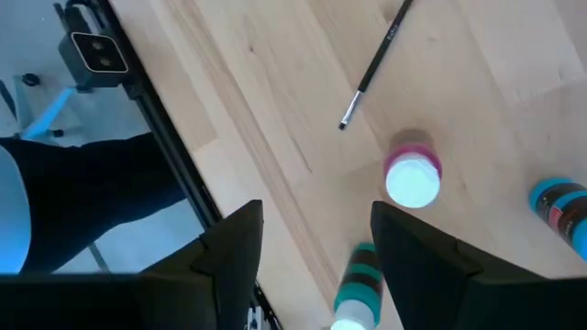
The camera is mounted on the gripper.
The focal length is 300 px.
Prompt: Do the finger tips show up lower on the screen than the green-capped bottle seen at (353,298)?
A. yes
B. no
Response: B

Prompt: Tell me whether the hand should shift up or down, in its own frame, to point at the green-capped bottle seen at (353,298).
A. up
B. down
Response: B

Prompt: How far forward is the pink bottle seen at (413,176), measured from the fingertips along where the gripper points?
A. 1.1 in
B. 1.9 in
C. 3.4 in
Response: B

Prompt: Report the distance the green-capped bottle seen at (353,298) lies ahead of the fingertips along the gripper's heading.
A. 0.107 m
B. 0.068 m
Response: B

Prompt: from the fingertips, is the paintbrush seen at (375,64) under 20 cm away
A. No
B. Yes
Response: B

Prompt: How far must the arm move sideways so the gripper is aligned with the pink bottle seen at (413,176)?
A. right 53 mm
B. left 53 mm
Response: A

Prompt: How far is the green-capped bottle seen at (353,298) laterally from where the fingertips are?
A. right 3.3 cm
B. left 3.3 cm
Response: A

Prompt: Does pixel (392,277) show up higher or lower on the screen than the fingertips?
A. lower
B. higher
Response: A

